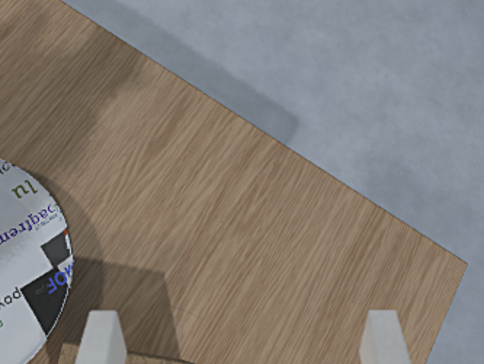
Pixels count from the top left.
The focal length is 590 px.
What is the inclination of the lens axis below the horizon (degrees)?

72 degrees

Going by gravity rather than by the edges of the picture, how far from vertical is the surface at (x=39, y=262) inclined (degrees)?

90 degrees

